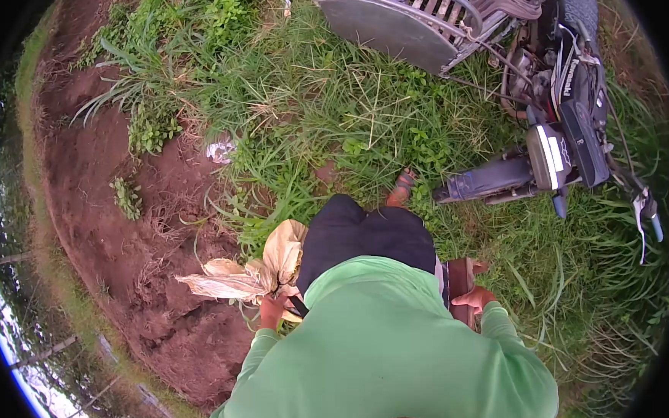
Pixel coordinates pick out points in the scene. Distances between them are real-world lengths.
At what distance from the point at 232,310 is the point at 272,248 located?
0.95 m

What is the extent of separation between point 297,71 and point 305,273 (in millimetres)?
1038

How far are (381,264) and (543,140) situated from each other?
546mm

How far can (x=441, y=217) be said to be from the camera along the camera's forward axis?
1168 mm

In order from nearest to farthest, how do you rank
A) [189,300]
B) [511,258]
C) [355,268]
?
[355,268] → [511,258] → [189,300]

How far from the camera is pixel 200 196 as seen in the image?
136.8 centimetres

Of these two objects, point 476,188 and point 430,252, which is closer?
point 430,252

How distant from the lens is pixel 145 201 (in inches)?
47.02

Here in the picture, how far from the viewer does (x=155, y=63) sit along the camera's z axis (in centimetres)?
96.9

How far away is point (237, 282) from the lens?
0.63 metres

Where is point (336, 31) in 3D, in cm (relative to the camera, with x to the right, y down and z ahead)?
(0.9, -73.6, 77.0)

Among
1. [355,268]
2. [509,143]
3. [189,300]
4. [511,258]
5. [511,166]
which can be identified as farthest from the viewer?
[189,300]

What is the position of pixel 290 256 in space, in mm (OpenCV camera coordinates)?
(-142, 156, 749)

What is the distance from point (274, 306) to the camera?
0.65m

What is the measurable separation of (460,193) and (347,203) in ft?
1.42

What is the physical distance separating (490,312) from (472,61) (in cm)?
102.6

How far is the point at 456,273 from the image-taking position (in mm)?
675

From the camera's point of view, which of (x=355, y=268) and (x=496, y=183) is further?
(x=496, y=183)

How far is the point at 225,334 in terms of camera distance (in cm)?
136.1

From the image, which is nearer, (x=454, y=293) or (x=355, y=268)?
(x=355, y=268)

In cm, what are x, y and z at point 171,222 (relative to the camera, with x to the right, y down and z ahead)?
(-104.6, 8.7, 124.6)

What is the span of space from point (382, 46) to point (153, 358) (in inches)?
97.51

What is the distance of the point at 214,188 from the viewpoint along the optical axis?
4.527 feet
